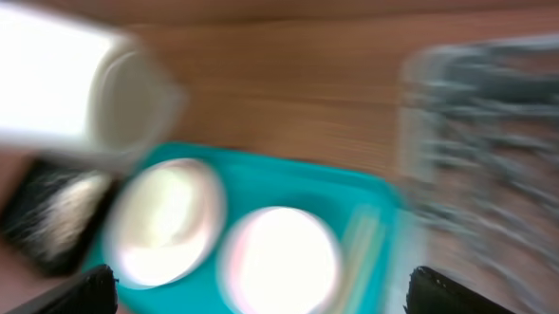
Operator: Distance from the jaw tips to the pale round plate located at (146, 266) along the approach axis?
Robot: 26.5 centimetres forward.
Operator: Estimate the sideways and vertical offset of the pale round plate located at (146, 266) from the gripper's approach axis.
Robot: It's 16.4 centimetres left and 23.3 centimetres down.
